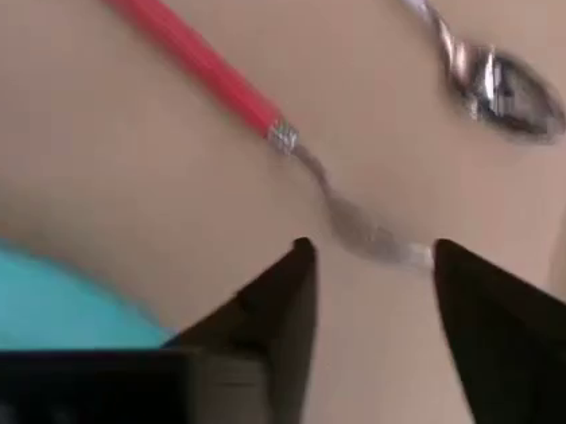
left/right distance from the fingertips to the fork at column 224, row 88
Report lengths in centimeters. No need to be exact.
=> left 5 cm
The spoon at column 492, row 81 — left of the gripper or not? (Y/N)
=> N
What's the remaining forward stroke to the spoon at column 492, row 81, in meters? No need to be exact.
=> about 0.10 m
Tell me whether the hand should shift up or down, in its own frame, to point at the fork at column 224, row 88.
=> up
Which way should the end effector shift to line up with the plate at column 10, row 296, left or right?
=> left
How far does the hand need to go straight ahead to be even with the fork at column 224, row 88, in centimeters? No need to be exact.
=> about 6 cm
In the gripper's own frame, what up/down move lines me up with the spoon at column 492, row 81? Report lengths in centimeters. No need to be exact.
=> up 3 cm
